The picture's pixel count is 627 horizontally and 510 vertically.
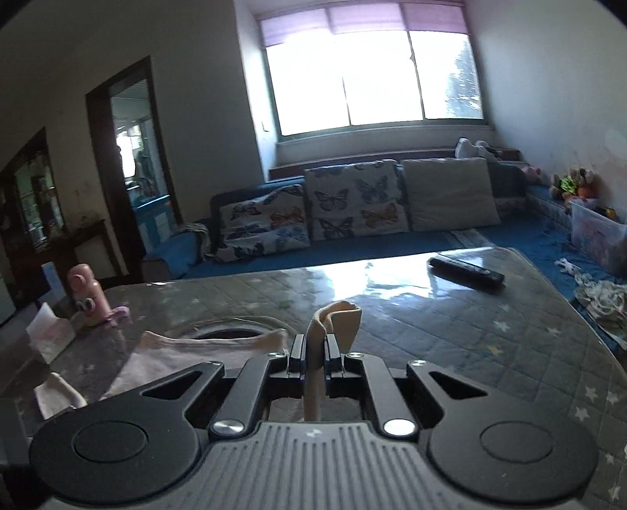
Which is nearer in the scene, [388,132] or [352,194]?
[352,194]

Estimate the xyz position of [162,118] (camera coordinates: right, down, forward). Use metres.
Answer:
(-1.244, -1.226, 1.881)

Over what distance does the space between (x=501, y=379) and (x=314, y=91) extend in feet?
9.17

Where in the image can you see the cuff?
(337,318)

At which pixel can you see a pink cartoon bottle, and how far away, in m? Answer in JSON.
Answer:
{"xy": [88, 296], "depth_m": 0.546}

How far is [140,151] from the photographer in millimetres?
3538

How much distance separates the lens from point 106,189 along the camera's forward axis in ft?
7.20

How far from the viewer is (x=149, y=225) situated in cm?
316.2

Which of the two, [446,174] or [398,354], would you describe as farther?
[446,174]

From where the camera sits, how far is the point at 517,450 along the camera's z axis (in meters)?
0.04

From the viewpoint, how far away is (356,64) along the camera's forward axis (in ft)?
7.27

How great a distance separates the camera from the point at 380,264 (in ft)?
2.05

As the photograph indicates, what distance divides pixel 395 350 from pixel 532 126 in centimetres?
223.4

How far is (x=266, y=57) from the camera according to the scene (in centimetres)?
223.1

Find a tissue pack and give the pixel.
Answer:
[49,334]

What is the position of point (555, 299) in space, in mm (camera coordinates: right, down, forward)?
(419, 53, 375)

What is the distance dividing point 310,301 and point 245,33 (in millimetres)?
2335

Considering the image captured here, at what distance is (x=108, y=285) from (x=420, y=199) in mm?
3195

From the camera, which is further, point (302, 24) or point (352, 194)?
point (302, 24)

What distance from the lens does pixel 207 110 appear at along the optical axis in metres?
1.85
